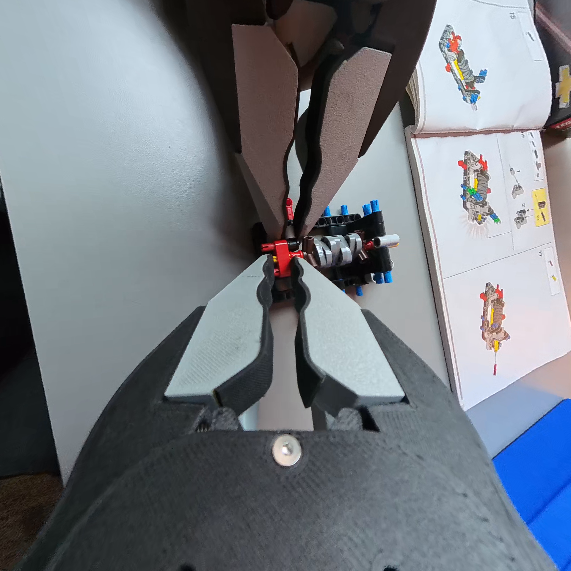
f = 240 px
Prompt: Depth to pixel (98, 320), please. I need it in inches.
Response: 5.5 inches, roughly.

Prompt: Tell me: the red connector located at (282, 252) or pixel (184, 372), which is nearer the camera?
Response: Pixel (184, 372) is closest.

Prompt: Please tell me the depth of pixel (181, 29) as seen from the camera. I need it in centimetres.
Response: It's 15.2 centimetres away.

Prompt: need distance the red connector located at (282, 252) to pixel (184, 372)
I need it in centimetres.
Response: My estimate is 9.5 centimetres.

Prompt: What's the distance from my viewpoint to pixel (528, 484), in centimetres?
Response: Roughly 22.0 centimetres from the viewpoint.

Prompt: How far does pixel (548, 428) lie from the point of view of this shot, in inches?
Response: About 10.5 inches from the camera.

